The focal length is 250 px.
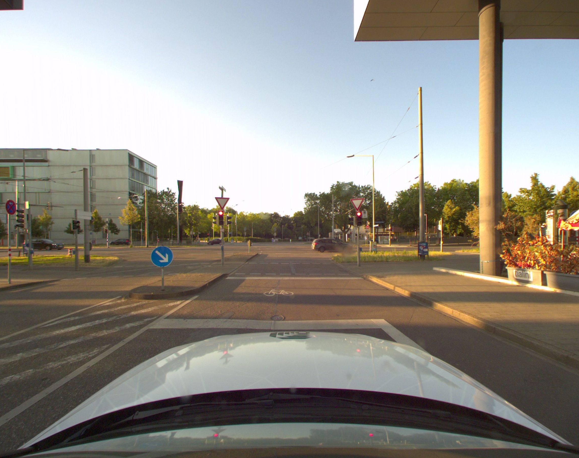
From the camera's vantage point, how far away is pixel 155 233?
71.2 m

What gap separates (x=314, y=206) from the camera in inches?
2949

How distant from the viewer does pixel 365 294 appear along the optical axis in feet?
23.0

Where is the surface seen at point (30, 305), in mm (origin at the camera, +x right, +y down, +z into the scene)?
(-6706, 1948, 6198)

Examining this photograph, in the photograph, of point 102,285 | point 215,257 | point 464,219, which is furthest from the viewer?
point 215,257

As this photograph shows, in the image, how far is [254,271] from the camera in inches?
465

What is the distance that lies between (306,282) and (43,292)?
879 centimetres

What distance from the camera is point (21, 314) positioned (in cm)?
540

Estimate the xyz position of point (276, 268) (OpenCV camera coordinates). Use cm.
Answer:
(-73, 211, 1322)

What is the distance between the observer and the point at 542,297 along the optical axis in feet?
18.9

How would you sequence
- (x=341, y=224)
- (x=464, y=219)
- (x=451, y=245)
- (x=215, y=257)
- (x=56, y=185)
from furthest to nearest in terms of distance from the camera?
(x=56, y=185)
(x=341, y=224)
(x=451, y=245)
(x=215, y=257)
(x=464, y=219)

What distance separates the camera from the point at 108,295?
697 cm

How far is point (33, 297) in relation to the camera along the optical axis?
716cm

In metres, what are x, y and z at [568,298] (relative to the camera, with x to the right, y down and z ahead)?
(6.30, 1.55, 5.58)

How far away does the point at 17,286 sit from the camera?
9073 millimetres

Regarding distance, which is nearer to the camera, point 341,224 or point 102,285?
point 102,285

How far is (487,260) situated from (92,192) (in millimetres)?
86714

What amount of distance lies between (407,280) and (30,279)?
16235 millimetres

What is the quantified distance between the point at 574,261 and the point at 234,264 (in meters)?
13.7

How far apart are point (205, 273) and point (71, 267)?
36.3 feet

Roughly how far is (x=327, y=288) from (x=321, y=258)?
39.9 feet

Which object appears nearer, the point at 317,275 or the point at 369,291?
the point at 369,291
